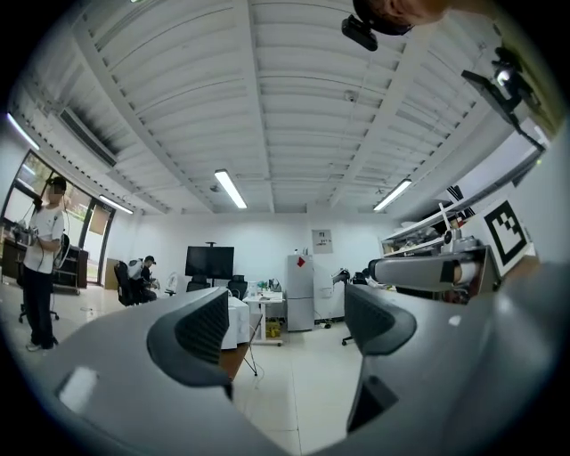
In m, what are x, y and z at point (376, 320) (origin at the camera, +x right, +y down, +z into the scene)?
(0.043, 0.045, 0.049)

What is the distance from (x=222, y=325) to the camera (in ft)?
0.226

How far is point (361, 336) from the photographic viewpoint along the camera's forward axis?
60 mm

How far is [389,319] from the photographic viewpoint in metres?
0.041

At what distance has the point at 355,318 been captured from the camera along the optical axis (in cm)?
6.8

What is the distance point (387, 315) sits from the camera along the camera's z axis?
1.67 inches

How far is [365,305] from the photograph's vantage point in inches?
2.35

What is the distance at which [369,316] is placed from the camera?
0.056m

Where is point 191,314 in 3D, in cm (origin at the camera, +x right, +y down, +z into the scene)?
(-4.1, 3.9, 4.4)

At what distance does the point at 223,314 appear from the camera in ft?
0.235
